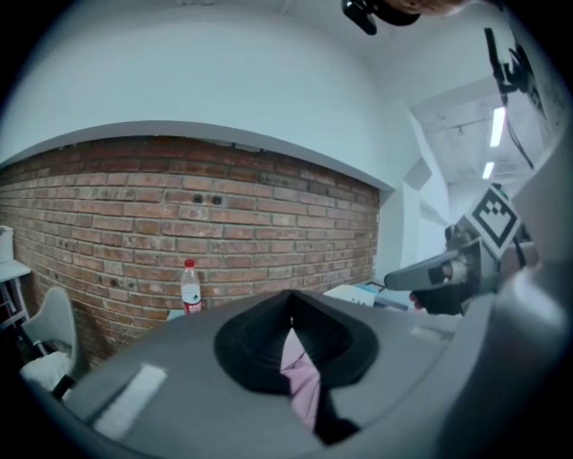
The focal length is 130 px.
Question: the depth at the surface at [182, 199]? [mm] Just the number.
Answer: 421

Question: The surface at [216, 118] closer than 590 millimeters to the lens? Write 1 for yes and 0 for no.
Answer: 1

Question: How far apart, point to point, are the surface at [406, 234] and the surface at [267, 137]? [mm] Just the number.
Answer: 1023

